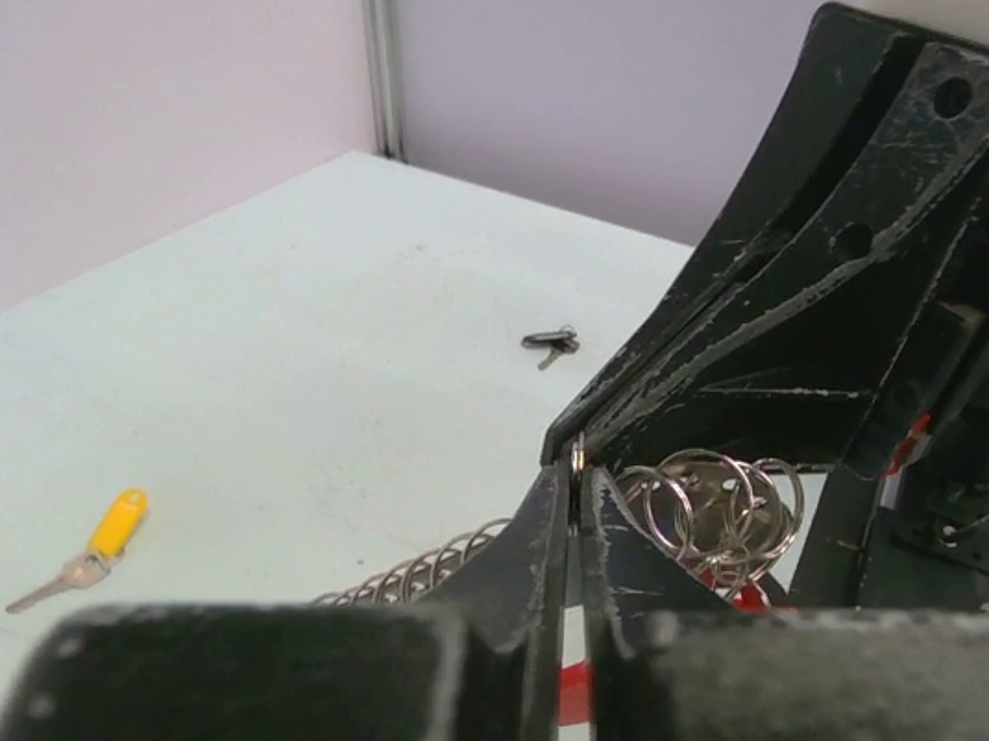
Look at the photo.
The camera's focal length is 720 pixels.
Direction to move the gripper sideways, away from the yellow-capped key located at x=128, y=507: right.
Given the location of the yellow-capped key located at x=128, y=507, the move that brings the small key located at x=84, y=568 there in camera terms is 1.3 cm to the right, 3.3 cm up and 2.3 cm forward.
